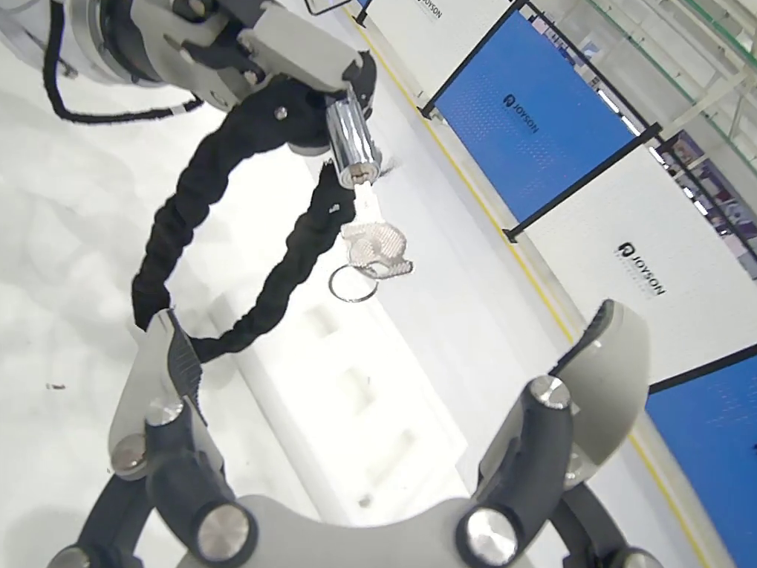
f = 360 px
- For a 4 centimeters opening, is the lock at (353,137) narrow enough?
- yes
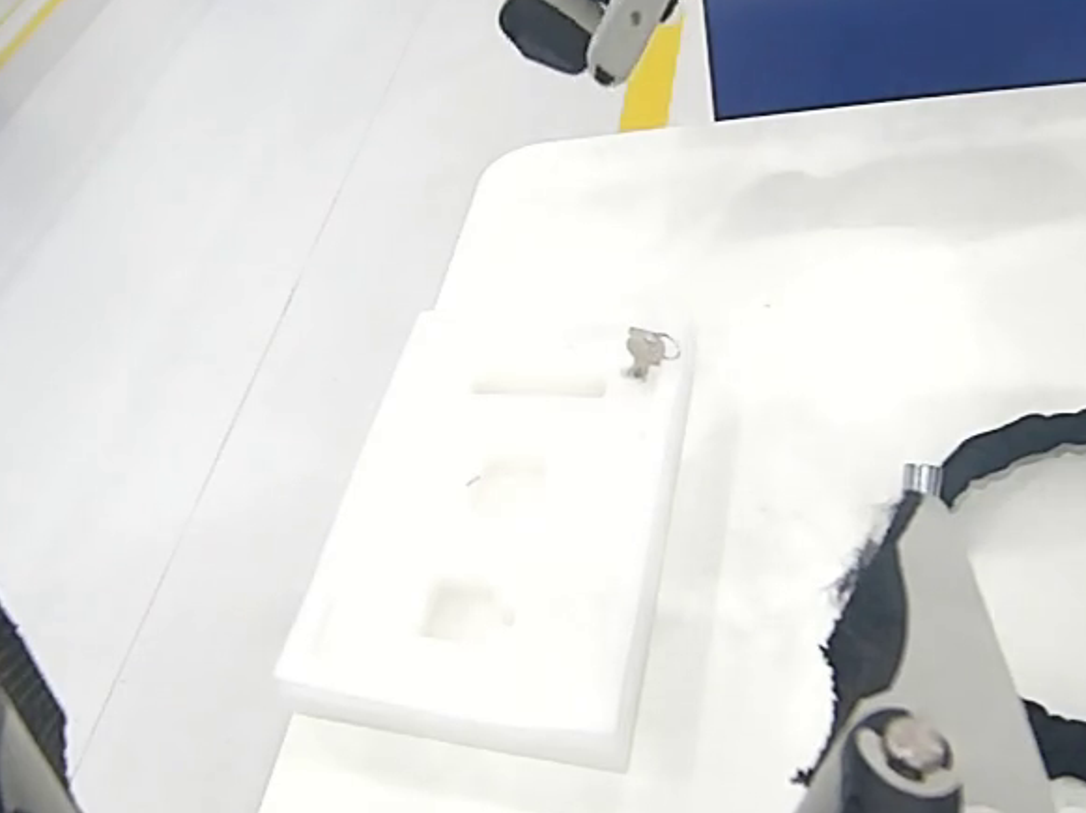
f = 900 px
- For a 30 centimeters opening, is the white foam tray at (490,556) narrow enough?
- yes
